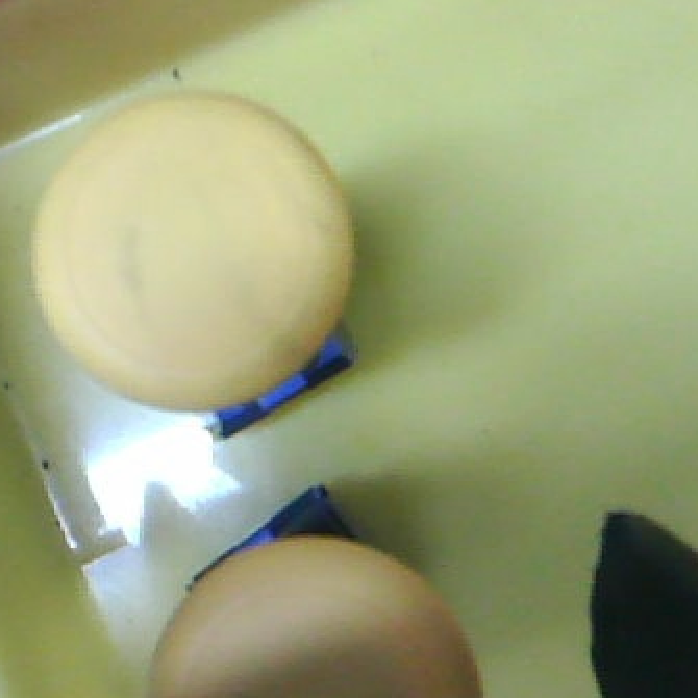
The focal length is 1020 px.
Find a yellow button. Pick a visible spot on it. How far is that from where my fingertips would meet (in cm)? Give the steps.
Where the fingertips would meet: at (286, 603), depth: about 11.7 cm
Yellow button: at (194, 232), depth: about 11.8 cm
Forward = object depth - fingertip depth = 11.8 - 11.7 = 0.1 cm
Right of the fingertips: about -1.1 cm
Down from the fingertips: about -4.3 cm
Straight-line distance = sqrt(forward^2 + right^2 + down^2) = sqrt(0.1^2 + (-1.1)^2 + (-4.3)^2) = 4.4 cm
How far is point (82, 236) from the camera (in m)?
0.12
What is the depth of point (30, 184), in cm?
19.5
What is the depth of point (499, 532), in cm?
18.4
